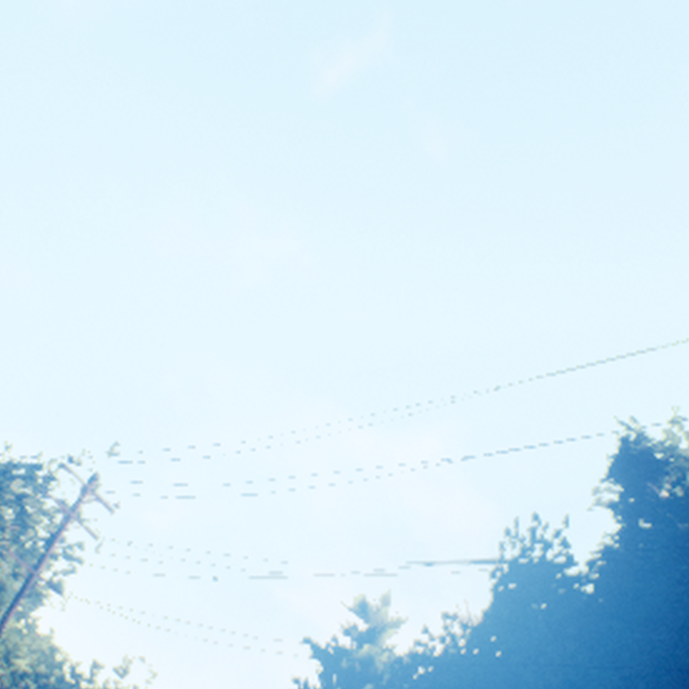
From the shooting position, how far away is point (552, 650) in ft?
81.4

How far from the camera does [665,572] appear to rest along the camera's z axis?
1103 inches

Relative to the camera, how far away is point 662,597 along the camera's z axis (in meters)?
25.4

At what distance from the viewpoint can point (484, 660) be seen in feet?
112

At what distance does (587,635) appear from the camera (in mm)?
24974
